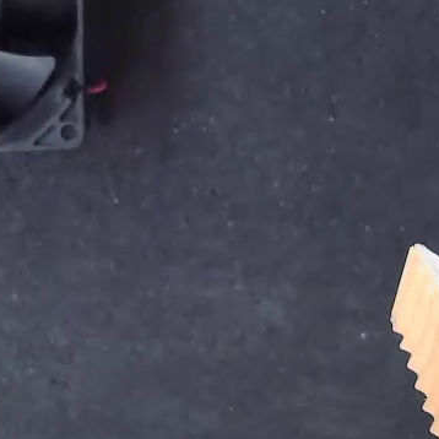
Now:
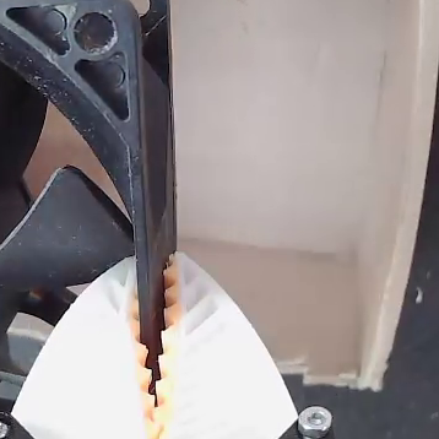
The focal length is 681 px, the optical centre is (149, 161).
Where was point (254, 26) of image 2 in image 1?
out of view
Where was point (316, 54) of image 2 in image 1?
out of view
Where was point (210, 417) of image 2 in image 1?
out of view
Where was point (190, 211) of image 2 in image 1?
out of view
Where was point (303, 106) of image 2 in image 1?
out of view
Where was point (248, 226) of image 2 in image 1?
out of view
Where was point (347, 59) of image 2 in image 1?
out of view
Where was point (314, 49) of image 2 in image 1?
out of view
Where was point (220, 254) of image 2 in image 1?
out of view
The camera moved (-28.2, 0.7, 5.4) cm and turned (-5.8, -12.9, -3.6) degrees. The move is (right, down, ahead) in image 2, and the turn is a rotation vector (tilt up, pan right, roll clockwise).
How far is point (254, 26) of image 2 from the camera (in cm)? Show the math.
Same point in image 1: out of view, so can't triangulate
Depth by eye: about 25.0 cm
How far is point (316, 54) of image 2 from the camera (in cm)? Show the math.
Same point in image 1: out of view, so can't triangulate
Depth by eye: about 24.6 cm
